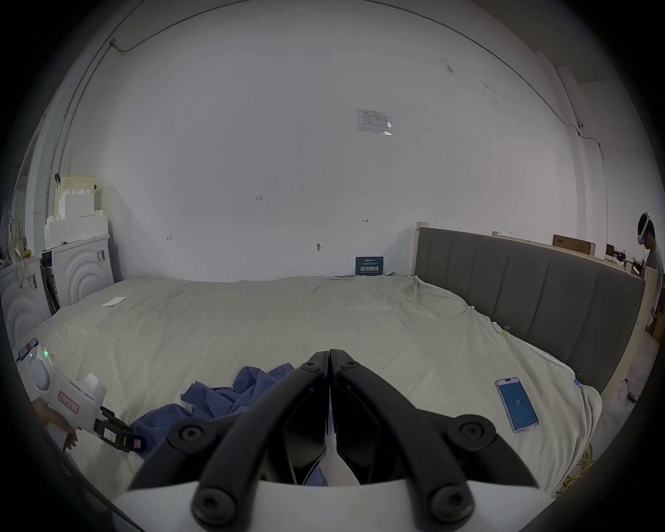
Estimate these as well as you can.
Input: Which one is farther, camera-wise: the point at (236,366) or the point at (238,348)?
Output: The point at (238,348) is the farther one.
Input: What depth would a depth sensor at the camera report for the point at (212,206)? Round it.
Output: It's 98 cm away.
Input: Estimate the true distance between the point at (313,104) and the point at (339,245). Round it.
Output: It's about 88 cm.
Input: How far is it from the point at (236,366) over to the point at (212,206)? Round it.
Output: I'd say 95 cm.
